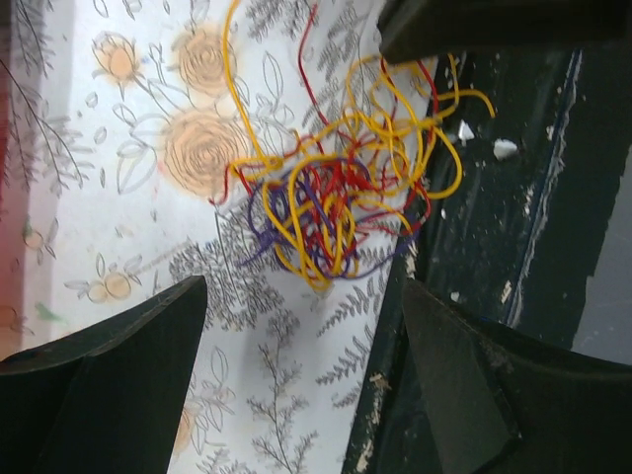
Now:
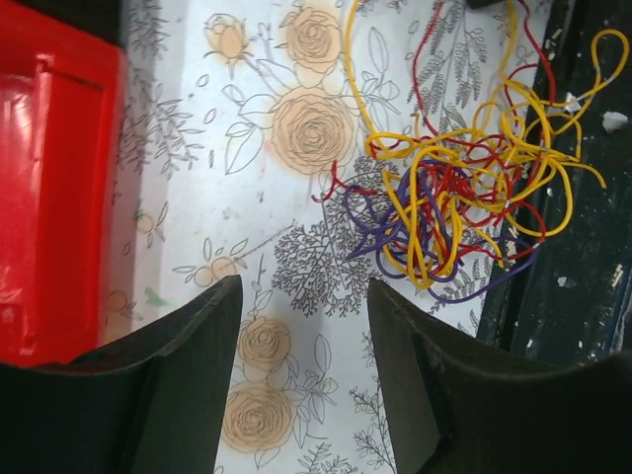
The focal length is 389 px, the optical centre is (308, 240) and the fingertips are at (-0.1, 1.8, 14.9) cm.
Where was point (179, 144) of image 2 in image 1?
[68, 163]
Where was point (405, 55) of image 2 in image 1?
[300, 81]
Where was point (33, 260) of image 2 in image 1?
out of view
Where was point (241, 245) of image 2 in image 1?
[135, 262]
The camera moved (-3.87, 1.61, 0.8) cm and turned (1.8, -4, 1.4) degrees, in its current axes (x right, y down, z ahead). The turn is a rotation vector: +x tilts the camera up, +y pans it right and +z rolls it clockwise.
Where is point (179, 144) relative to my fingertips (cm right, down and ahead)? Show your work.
In image 1: (68, 163)
Lens distortion: small
Without the rotation = (68, 163) rotated by (-1.8, 4, -1.4) degrees = (104, 184)
Parallax in x = 104 - 179 = -75 px
Pixels from centre = 104 - 308 = -204 px
Depth = (focal length * move right - pixels from centre * move ahead) / parallax = (389 * (-3.87) - (-204) * 0.8) / (-75) = (-1505.43 - (-163.2)) / (-75) = -1342.23 / (-75) = 17.9 cm
Right of the camera = (x - centre x) * depth / focal length = (179 - 308) * 17.9 / 389 = -5.9 cm
Down from the camera = (y - centre y) * depth / focal length = (144 - 240) * 17.9 / 389 = -4.4 cm
From the fingertips = (right, down, depth) - fingertips = (-5.9, -4.4, 17.9) - (-0.1, 1.8, 14.9) = (-5.8, -6.2, 3.0) cm
Would closing now pinch that exact spot? no
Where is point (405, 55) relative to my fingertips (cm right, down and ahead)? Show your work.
In image 1: (300, 81)
Lens distortion: small
Without the rotation = (300, 81) rotated by (-1.8, 4, -1.4) degrees = (323, 95)
Parallax in x = 323 - 405 = -82 px
Pixels from centre = 323 - 308 = 15 px
Depth = (focal length * move right - pixels from centre * move ahead) / parallax = (389 * (-3.87) - 15 * 0.8) / (-82) = (-1505.43 - 12) / (-82) = -1517.43 / (-82) = 18.5 cm
Right of the camera = (x - centre x) * depth / focal length = (405 - 308) * 18.5 / 389 = 4.6 cm
Down from the camera = (y - centre y) * depth / focal length = (55 - 240) * 18.5 / 389 = -8.8 cm
From the fingertips = (right, down, depth) - fingertips = (4.6, -8.8, 18.5) - (-0.1, 1.8, 14.9) = (4.7, -10.6, 3.6) cm
Would closing now pinch that exact spot? no
